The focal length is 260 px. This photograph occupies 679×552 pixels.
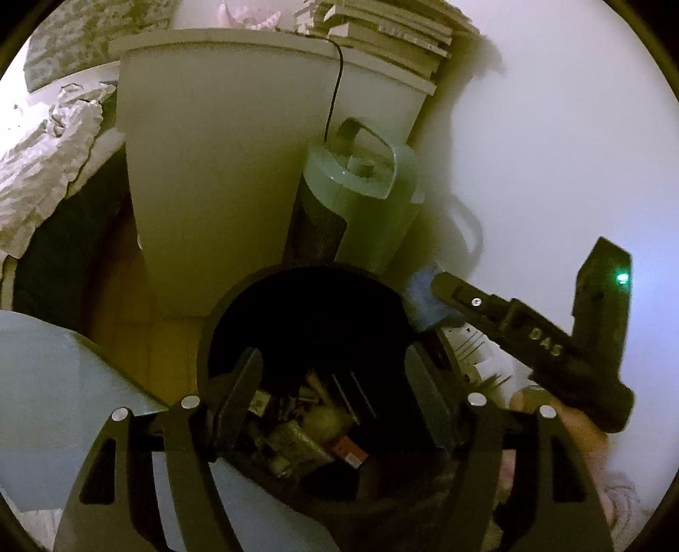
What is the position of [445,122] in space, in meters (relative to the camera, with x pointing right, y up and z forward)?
(0.224, 0.327, 0.421)

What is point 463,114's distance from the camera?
37.9 centimetres

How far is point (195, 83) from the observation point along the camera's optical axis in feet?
0.891

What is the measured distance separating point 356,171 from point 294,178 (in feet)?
0.576

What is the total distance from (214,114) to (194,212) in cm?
20.1

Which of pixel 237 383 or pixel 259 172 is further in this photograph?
pixel 259 172

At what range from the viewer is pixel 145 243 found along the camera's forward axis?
18.10 inches

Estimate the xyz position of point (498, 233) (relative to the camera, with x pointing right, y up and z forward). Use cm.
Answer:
(26.7, 8.2, 35.9)

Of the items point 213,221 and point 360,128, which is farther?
point 213,221

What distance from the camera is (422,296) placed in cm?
18.8

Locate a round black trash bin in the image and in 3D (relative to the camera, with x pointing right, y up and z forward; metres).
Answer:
(306, 288), at (-0.035, -0.005, 0.318)

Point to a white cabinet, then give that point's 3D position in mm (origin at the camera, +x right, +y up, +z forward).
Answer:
[220,170], at (-206, 203, 407)

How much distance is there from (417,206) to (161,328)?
2.389 feet

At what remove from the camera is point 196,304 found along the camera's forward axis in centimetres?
64.8

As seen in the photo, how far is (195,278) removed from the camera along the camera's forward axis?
581mm

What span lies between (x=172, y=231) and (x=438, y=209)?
1.789 ft

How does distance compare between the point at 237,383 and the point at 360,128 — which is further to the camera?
the point at 360,128

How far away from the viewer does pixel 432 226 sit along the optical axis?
1.629ft

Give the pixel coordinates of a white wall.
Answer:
(552,149)

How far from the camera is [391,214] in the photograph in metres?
0.342

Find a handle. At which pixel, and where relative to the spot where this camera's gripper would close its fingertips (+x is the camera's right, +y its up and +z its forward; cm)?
(403, 170), offset (8.7, 17.8, 16.9)
